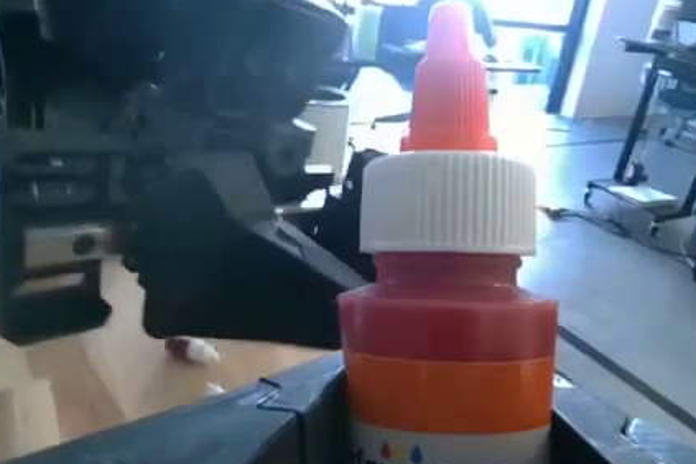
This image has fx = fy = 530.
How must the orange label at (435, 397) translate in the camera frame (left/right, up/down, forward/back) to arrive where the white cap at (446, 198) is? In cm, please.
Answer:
Right: 0 centimeters, up: 3 centimeters and forward: 0 centimeters.
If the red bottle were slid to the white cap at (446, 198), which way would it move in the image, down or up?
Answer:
Up.
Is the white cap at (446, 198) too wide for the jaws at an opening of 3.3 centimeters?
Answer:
Nope.
